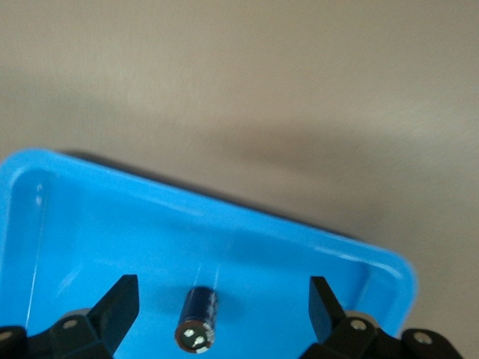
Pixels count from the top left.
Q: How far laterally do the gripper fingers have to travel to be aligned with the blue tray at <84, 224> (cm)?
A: left 13 cm
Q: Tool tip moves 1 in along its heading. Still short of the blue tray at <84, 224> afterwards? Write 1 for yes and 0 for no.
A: 1
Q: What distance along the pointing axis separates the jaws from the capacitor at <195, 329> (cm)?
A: 5 cm
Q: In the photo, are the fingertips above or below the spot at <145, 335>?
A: above
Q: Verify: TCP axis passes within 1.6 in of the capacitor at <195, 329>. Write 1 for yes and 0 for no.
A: 0
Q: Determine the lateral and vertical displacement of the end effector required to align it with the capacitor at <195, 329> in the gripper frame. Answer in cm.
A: left 2 cm; down 5 cm
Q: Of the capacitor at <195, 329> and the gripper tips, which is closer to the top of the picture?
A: the gripper tips
